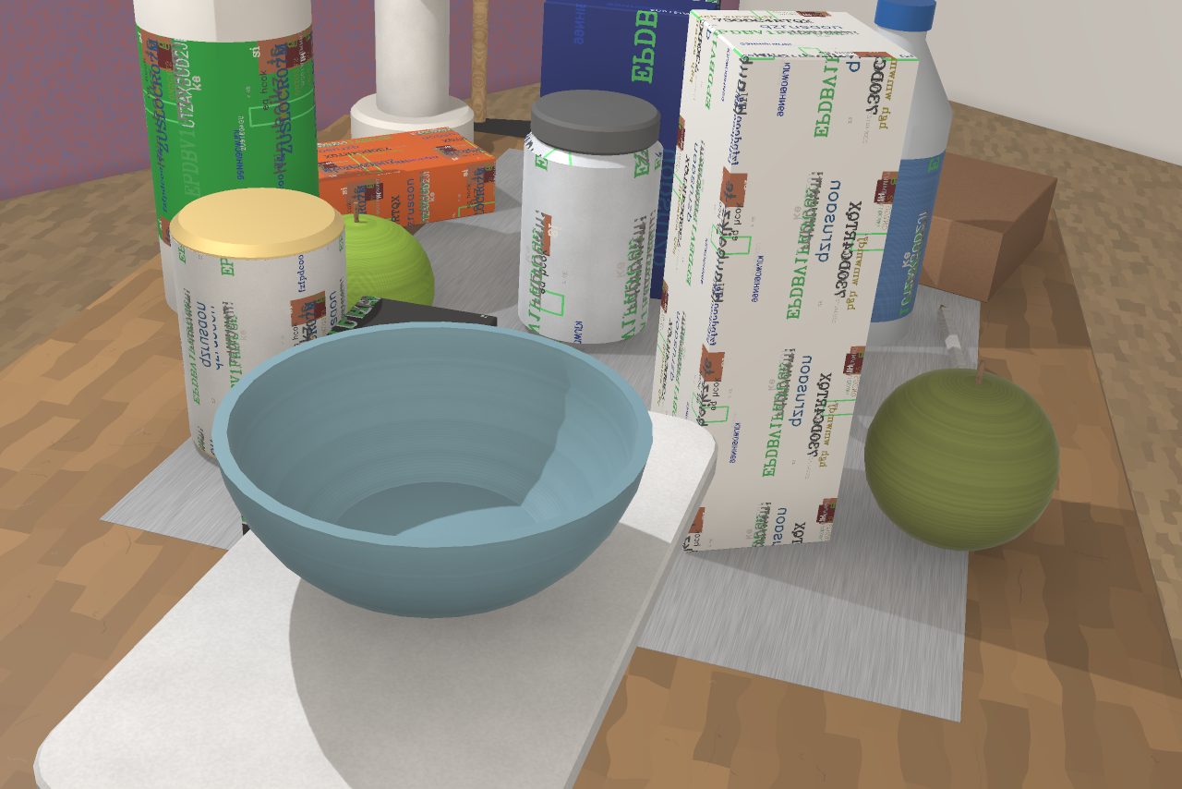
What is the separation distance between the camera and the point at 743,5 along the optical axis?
4823 mm

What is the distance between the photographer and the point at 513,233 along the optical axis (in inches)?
33.33

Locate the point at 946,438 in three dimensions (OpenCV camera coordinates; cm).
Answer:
(14.4, 1.8, 52.5)

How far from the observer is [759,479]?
21.22 inches

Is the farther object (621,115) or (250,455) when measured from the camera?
(621,115)

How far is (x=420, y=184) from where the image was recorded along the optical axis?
835mm

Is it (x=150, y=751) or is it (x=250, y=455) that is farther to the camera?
(x=250, y=455)

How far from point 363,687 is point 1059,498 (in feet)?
1.453

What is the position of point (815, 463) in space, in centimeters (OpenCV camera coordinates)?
(9.4, 2.9, 54.1)

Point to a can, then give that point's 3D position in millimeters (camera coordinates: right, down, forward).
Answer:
[251,286], at (-141, -45, 537)

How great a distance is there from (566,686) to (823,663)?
10.21 inches

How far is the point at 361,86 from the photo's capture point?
12.216 ft

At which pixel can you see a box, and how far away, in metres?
(777, 258), 0.489 metres

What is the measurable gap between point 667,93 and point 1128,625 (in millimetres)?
364

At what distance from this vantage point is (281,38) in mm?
647

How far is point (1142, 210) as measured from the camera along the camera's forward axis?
11.582ft

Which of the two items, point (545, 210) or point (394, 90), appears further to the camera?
point (394, 90)

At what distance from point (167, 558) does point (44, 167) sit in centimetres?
291.6

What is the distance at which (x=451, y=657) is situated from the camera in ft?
0.860
